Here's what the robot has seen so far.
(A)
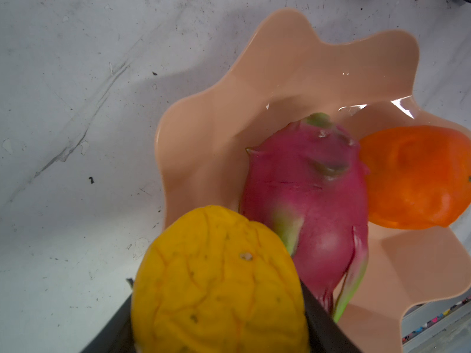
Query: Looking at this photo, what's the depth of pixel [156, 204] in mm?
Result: Approximately 175 mm
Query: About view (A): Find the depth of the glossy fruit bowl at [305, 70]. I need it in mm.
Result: Approximately 158 mm
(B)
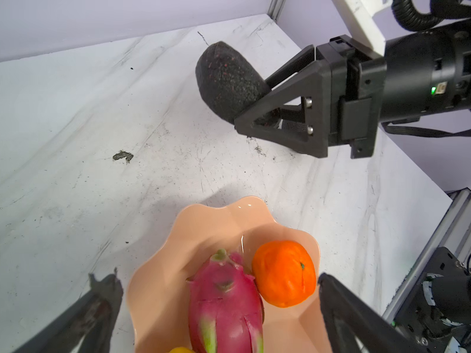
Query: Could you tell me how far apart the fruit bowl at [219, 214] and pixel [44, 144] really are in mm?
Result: Approximately 300 mm
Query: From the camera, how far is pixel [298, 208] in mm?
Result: Approximately 377 mm
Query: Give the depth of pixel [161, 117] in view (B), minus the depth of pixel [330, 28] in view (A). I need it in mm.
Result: 170 mm
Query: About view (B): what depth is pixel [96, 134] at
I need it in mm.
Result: Approximately 328 mm
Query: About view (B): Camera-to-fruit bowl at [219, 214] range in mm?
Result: Approximately 280 mm
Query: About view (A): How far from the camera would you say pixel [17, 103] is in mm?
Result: Approximately 145 mm
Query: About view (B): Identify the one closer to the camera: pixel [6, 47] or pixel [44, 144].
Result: Pixel [44, 144]
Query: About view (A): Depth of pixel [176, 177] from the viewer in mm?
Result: Approximately 128 mm
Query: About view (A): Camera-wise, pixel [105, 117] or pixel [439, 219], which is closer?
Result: Pixel [439, 219]
